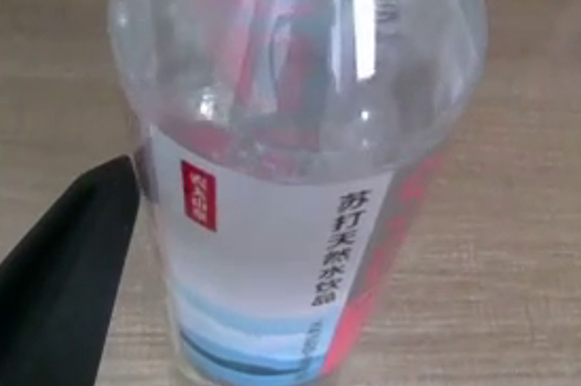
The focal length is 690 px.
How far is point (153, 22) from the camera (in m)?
0.097
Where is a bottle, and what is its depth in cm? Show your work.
Pixel: (301, 150)
Edges: (132, 107), (443, 135)
Size in the image = sqrt((443 - 132)**2 + (135 - 107)**2) = 312 px
Actual size ~ 4.7 cm
Distance from the camera = focal length * actual size / size in the image = 690 * 4.7 / 312 = 10.4 cm
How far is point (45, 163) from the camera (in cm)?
26.3
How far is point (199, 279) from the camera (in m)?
0.134
